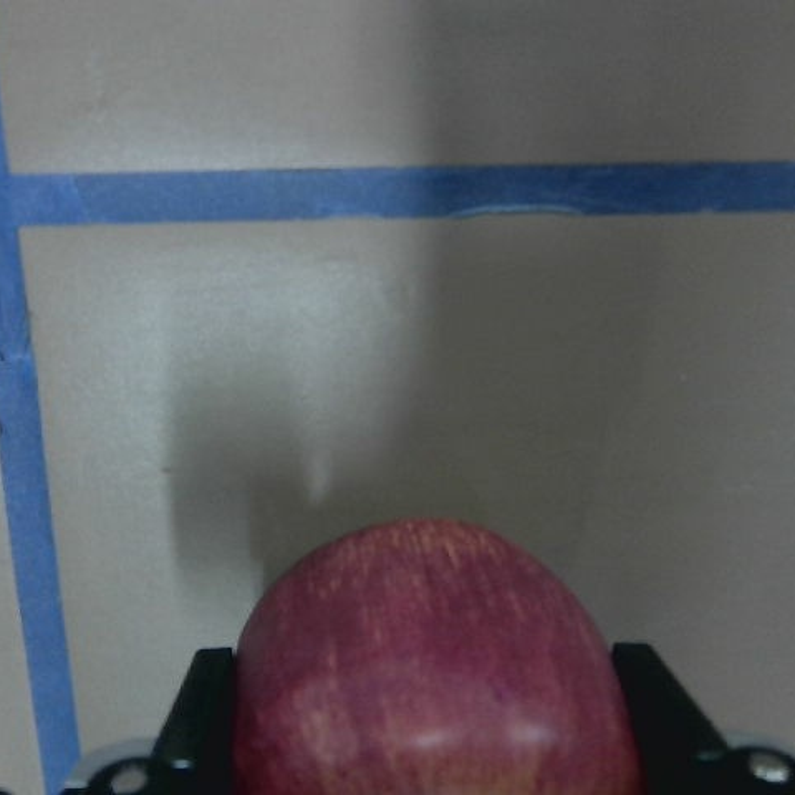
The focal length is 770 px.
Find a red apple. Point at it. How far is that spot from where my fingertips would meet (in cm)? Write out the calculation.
Where the fingertips would meet: at (420, 676), depth ≈ 16.0 cm
Red apple: at (416, 661), depth ≈ 11.8 cm
Forward = object depth - fingertip depth = 11.8 - 16.0 = -4.2 cm
Right of the fingertips ≈ -0.4 cm
Down from the fingertips ≈ -1.7 cm
Straight-line distance = sqrt(forward^2 + right^2 + down^2) = sqrt((-4.2)^2 + (-0.4)^2 + (-1.7)^2) = 4.5 cm
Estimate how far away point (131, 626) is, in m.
0.180
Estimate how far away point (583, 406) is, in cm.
16.7
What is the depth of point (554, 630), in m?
0.128
